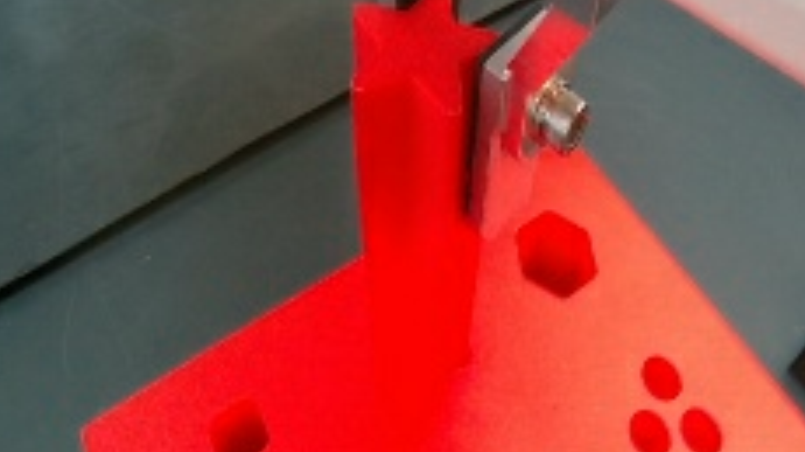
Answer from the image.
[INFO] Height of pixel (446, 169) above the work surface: 15 centimetres.
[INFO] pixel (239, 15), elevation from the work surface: 5 centimetres.
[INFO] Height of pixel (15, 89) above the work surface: 5 centimetres.
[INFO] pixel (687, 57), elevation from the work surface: 0 centimetres.
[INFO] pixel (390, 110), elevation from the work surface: 15 centimetres.
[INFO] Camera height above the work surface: 23 centimetres.
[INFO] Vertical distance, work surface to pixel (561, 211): 5 centimetres.
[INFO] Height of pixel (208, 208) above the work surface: 0 centimetres.
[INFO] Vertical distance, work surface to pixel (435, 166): 15 centimetres.
